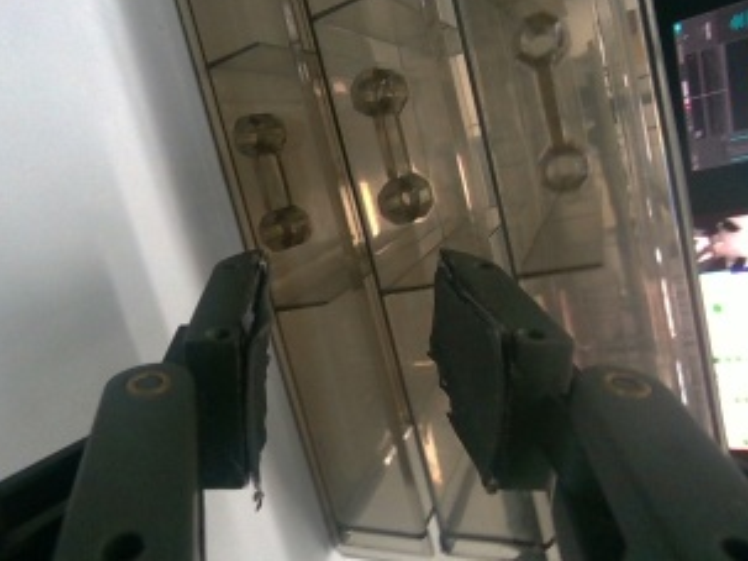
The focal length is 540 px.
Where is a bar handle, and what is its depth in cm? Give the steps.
Location: (393, 144)
Edges: (372, 67), (411, 223)
Size in pixels = √((411 - 372)² + (223 - 67)²) = 161 px
Actual size ≈ 3.8 cm
Depth = focal length × actual size / size in pixels = 540 × 3.8 / 161 = 12.7 cm
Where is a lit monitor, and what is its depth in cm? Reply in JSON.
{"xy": [746, 80], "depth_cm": 130.8}
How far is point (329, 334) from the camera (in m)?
0.151
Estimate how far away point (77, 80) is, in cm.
11.8
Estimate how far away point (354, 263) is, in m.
0.140
